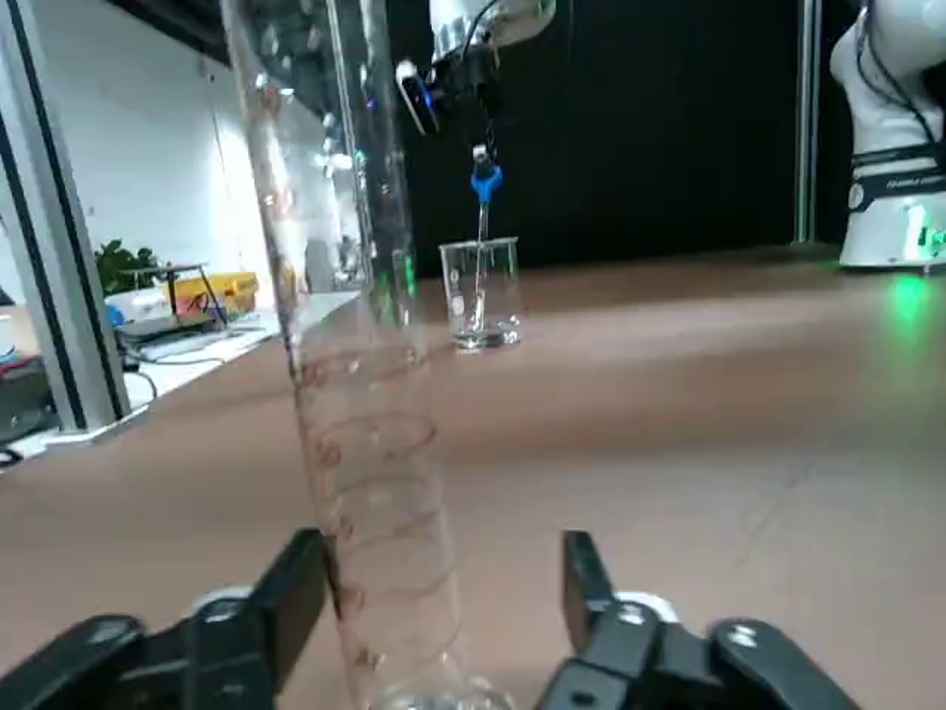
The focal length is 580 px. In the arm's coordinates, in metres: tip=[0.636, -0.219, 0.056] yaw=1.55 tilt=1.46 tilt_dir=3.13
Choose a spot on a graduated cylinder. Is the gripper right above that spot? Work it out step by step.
Graduated cylinder: at (377, 488)
Where the gripper would land: below the picture
Error right in the picture: about -0.010 m
Error up in the picture: about -0.023 m, ignoring height (the point only appears above the landing spot because of the viewpoint)
Picture right, in the arm's axes = (cos(yaw), sin(yaw)) = (cos(1.55), sin(1.55)) = (0.021, 1.000)
Picture up, in the arm's axes = (-sin(yaw), cos(yaw)) = (-1.000, 0.021)
Move = error right * picture right + error up * picture up = -0.010 * (0.021, 1.000) + (-0.023) * (-1.000, 0.021) = (0.023, -0.010) m
Target = tip + move = (0.636, -0.219) + (0.023, -0.010) = (0.659, -0.229) m
Distance to move = sqrt(0.023^2 + (-0.010)^2) = 0.025 m
Lined up (within 0.02 m)? 0.025 >= 0.02, so no
